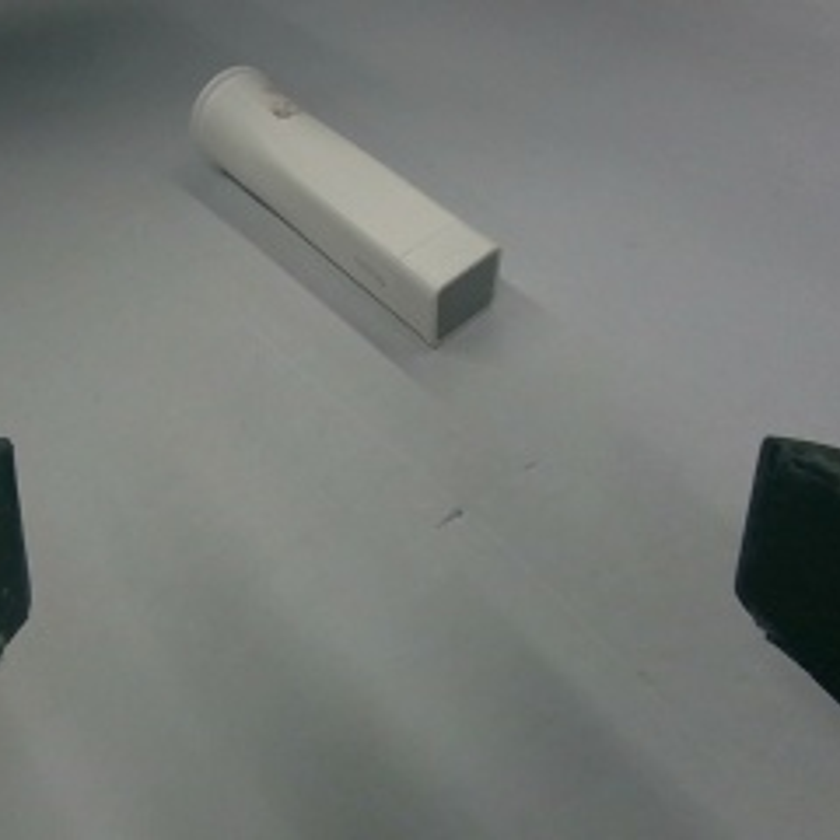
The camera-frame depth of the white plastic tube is 6 inches.
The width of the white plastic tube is 1 inch.
